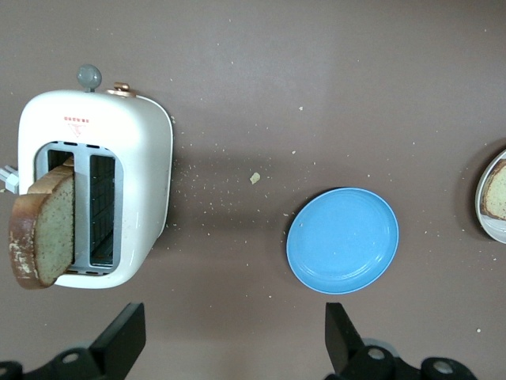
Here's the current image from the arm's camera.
If the gripper's lateral error is its position minus the toaster's, with rightward positive in the camera view, is that error positive or negative?
Answer:
positive
Of the right or left border of the picture, which does the blue plate located at (343,237) sit nearer to?
Answer:
right
Which vertical rule-of-thirds line is the toaster nearer to: right or left?
Answer:
left
